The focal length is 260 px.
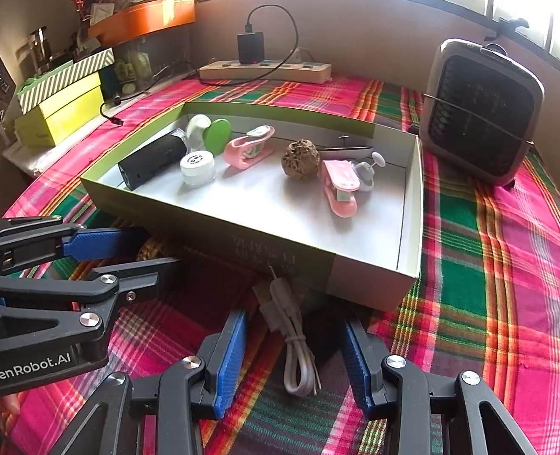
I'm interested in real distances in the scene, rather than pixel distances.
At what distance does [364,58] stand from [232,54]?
0.304m

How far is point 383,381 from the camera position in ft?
0.223

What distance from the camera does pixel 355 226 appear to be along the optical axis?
163 millimetres

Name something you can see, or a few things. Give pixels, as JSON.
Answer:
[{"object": "bundled white cable", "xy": [292, 344]}]

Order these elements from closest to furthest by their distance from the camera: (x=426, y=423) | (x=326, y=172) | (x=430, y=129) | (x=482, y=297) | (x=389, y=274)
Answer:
(x=426, y=423) < (x=389, y=274) < (x=482, y=297) < (x=326, y=172) < (x=430, y=129)

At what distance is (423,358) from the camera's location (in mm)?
104

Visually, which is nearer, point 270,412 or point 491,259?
point 270,412

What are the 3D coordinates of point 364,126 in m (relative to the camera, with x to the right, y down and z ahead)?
(0.070, -0.087, 0.200)

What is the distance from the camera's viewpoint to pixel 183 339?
0.117 metres

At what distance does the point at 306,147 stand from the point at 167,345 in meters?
0.153

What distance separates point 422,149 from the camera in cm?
24.0

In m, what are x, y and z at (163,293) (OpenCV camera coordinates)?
(-0.068, 0.037, 0.135)

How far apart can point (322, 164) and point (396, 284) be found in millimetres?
108

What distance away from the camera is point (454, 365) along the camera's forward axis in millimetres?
98

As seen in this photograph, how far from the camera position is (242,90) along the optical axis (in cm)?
37.4

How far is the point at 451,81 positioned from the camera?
0.560 feet

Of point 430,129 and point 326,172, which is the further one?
point 430,129

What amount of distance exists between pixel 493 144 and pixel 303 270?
0.706ft
